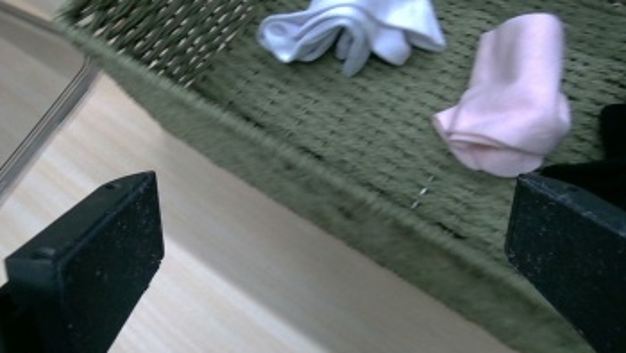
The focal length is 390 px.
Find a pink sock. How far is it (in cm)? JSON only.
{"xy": [505, 126], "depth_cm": 21.8}
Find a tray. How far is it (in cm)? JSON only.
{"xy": [324, 137], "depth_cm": 27.4}
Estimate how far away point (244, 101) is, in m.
0.293
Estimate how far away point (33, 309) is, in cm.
5.9
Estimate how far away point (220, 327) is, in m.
0.242
